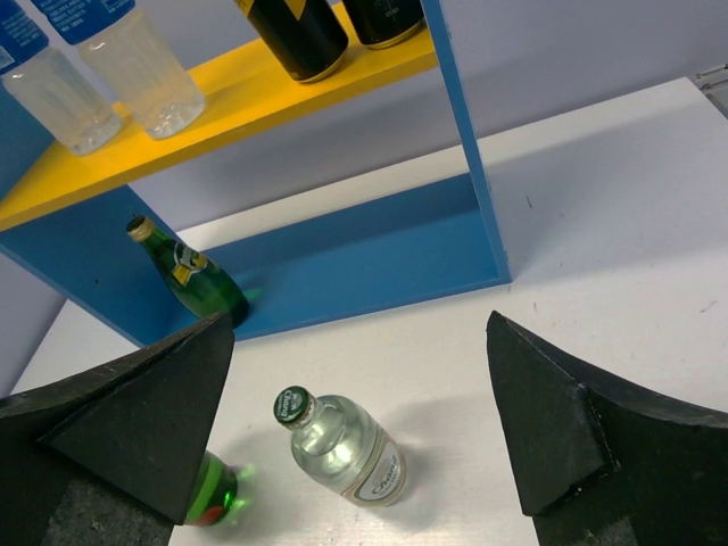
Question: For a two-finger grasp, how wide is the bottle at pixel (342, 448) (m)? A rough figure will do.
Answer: 0.06

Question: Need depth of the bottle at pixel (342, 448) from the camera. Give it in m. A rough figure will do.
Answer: 0.32

